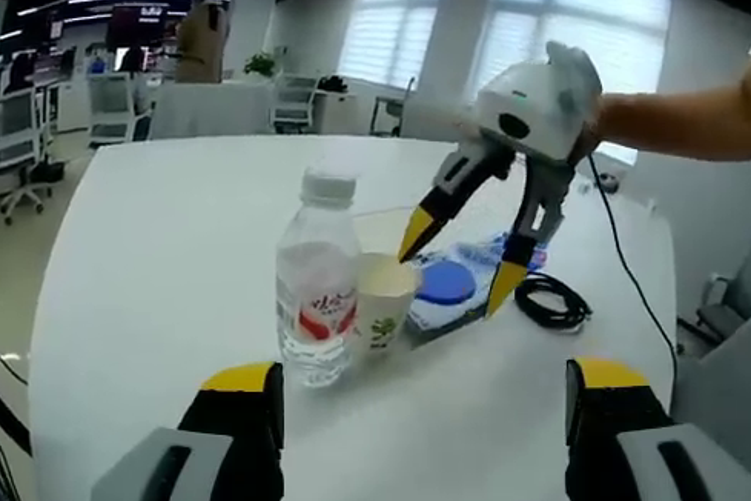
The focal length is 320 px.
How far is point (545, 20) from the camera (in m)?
2.348
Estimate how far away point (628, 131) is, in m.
0.264
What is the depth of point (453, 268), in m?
0.450
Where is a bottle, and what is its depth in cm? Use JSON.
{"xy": [318, 249], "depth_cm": 18.8}
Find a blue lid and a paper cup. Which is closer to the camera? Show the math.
Blue lid: at (449, 283), depth ~ 41.2 cm
Paper cup: at (387, 283), depth ~ 26.9 cm
Depths: 26.9 < 41.2
Answer: paper cup
